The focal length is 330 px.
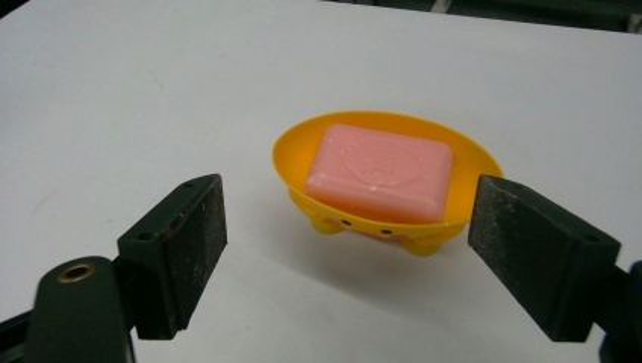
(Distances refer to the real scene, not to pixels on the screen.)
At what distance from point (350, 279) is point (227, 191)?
0.375 ft

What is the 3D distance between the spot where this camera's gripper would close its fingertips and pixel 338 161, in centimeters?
7.5

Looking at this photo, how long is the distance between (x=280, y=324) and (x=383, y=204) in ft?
0.31

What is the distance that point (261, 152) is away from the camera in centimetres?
27.0

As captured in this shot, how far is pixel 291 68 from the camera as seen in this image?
325mm

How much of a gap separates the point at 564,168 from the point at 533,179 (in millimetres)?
24

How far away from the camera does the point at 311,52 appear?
13.25 inches

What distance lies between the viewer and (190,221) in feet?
0.25

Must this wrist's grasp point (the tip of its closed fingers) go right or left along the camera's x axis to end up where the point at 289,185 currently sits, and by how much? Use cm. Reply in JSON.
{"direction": "left", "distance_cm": 2.6}

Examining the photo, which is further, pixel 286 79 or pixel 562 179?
pixel 286 79

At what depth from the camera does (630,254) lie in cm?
19.3

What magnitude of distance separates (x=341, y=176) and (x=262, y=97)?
16.1 cm

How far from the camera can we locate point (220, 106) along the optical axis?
1.001 feet

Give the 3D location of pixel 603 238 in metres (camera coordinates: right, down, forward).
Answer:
(0.057, 0.011, 0.065)

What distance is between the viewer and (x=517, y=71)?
0.953 feet

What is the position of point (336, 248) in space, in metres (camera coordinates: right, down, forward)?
(0.011, 0.044, 0.216)

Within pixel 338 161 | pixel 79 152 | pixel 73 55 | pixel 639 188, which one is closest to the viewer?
pixel 338 161

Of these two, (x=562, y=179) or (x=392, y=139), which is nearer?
(x=392, y=139)

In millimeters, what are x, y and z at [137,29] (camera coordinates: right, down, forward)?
(-223, -185, 397)

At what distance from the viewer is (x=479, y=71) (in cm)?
29.5

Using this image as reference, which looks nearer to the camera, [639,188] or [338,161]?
[338,161]

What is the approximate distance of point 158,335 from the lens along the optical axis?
0.226 feet

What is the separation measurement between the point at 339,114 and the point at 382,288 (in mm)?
111

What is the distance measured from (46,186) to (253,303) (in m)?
0.22

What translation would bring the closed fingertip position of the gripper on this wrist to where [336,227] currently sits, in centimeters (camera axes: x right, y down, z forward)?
(0.2, 2.4, 10.5)

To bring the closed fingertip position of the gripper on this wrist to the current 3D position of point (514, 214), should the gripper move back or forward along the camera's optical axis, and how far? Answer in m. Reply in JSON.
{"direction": "back", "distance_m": 0.031}

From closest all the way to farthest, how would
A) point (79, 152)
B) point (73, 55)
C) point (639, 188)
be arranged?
1. point (639, 188)
2. point (79, 152)
3. point (73, 55)
